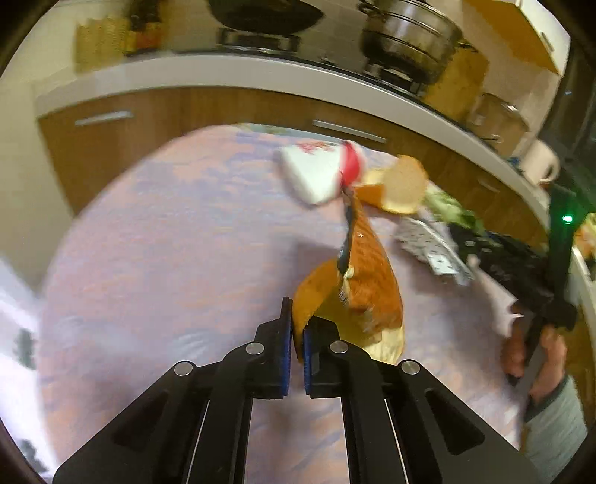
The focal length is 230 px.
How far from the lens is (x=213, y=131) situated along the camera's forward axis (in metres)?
0.254

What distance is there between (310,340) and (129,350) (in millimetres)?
117

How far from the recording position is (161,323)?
0.122m

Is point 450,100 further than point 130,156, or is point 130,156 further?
point 450,100

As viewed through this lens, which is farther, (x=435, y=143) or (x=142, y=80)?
(x=435, y=143)

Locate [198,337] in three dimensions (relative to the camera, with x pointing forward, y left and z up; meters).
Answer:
(0.126, 0.062, -0.056)

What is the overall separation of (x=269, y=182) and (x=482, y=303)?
295 mm

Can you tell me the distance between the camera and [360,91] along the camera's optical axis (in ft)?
1.015

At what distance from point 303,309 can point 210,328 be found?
7.0 centimetres

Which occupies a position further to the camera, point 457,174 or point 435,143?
point 457,174

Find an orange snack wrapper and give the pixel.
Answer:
(369, 268)

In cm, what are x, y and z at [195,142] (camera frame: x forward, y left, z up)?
(23.9, 12.4, 12.8)

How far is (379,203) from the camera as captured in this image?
0.755 ft

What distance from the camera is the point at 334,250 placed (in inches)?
7.73

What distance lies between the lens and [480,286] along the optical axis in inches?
8.91

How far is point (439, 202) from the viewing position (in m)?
0.228

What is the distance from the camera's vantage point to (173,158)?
8.57 inches

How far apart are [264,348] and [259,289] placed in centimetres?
8.1
